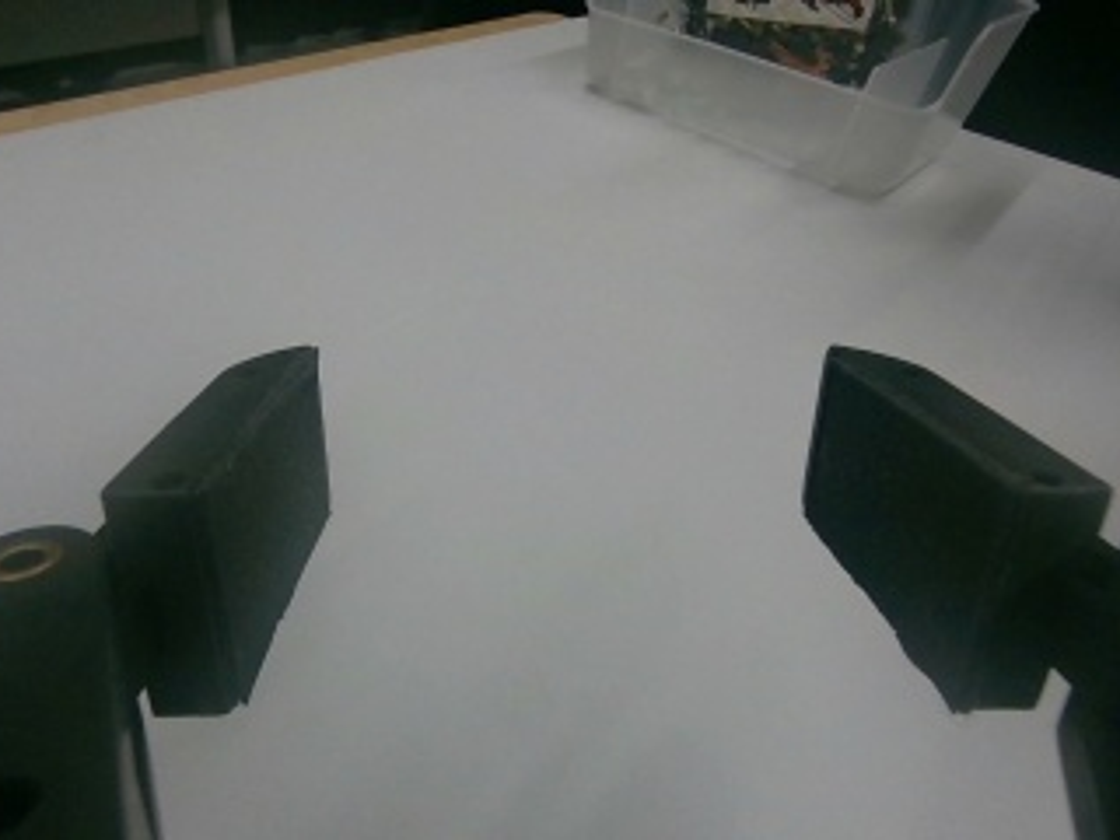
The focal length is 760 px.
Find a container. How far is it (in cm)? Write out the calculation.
Position in the image: (848, 134)
Endpoints: (614, 98), (974, 98)
Span in pixels = 974 - 614 = 360 px
Actual span: about 20.8 cm
Distance from the camera = focal length * actual span / span in pixels = 760 * 20.8 / 360 = 43.9 cm
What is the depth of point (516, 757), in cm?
17.0
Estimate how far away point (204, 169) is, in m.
0.358
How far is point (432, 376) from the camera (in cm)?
26.7
